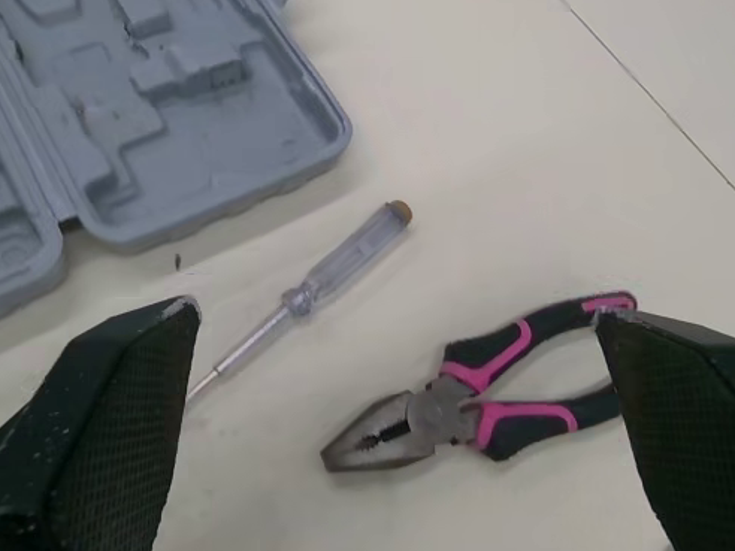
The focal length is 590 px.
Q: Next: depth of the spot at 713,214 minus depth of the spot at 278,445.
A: It's 3.7 in farther away.
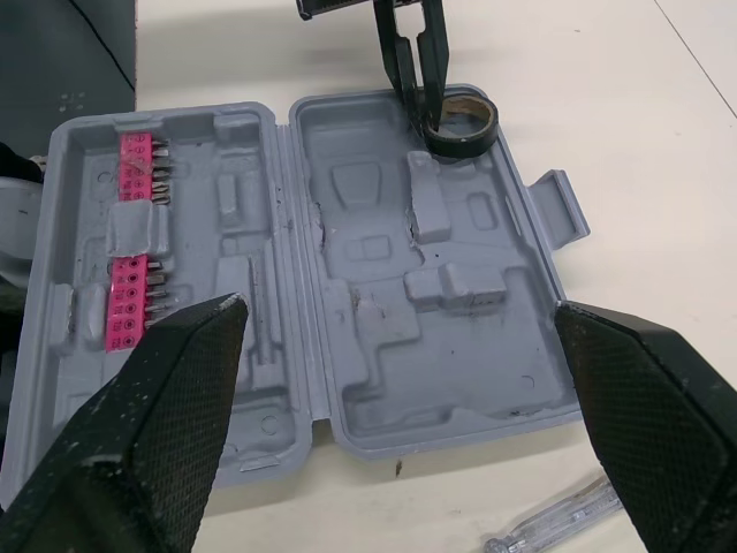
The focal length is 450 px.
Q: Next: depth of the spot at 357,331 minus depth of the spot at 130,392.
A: It's 5.8 in farther away.
